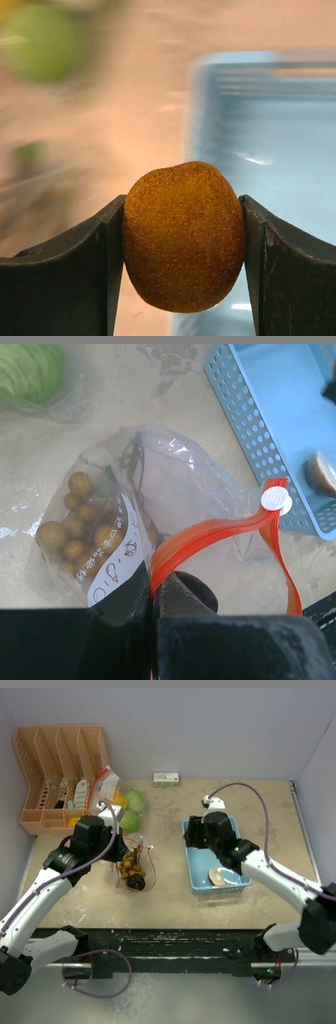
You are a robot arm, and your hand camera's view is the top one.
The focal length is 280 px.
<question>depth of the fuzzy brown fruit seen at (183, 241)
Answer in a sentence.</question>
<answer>The fuzzy brown fruit seen at (183, 241) is at a depth of 110 mm.</answer>
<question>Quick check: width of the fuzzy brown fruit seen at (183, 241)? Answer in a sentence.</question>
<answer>A grasp on the fuzzy brown fruit seen at (183, 241) requires a jaw opening of about 53 mm.</answer>
